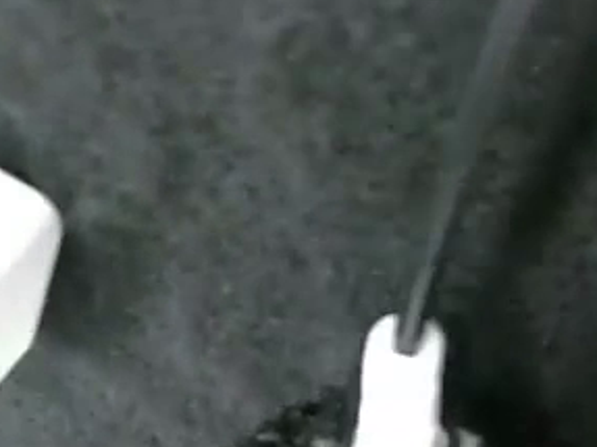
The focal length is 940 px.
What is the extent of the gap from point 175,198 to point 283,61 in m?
0.02

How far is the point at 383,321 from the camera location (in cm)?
10.5

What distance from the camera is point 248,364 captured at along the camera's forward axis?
0.12m

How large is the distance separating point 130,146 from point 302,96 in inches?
0.84

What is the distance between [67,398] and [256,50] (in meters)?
0.07

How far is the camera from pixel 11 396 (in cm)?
13.9

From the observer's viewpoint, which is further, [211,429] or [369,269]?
[211,429]

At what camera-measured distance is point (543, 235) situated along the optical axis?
0.305ft

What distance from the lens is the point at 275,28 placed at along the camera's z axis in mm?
87

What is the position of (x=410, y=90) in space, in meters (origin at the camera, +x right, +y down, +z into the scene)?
(0.010, -0.012, 0.086)

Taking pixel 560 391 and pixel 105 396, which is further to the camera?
pixel 105 396

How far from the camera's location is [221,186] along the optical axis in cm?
10.1

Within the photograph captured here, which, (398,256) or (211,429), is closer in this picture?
(398,256)

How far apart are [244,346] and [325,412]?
13 mm

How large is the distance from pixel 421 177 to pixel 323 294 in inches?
0.81

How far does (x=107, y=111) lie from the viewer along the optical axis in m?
0.10

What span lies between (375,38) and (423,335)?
0.04m

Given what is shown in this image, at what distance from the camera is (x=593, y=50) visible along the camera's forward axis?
0.08 metres

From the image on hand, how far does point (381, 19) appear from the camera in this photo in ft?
0.27

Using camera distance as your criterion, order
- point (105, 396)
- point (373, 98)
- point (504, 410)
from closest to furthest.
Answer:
point (373, 98) → point (504, 410) → point (105, 396)

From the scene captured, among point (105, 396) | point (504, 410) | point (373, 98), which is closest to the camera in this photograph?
point (373, 98)

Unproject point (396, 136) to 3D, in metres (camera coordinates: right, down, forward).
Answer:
(0.009, -0.008, 0.089)

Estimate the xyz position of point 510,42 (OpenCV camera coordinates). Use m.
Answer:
(0.018, -0.016, 0.080)
